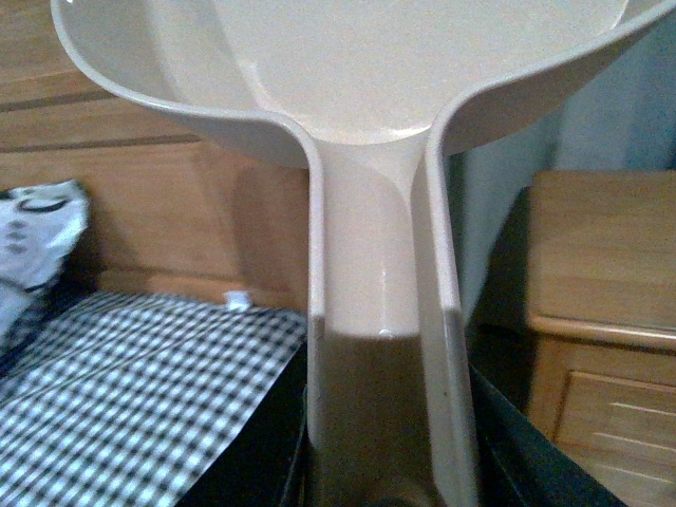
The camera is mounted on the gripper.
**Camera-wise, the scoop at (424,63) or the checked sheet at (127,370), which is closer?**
scoop

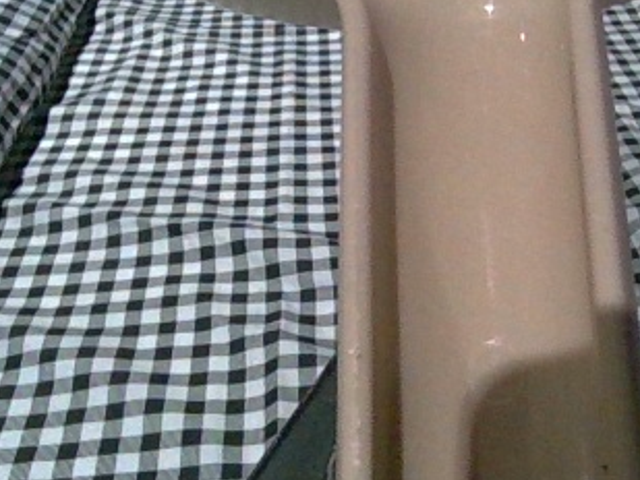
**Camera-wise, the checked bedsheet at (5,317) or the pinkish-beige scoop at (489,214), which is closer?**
pinkish-beige scoop

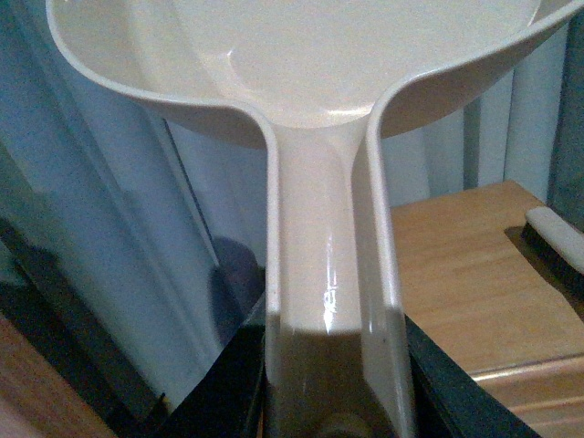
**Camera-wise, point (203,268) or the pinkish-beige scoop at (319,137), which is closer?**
pinkish-beige scoop at (319,137)

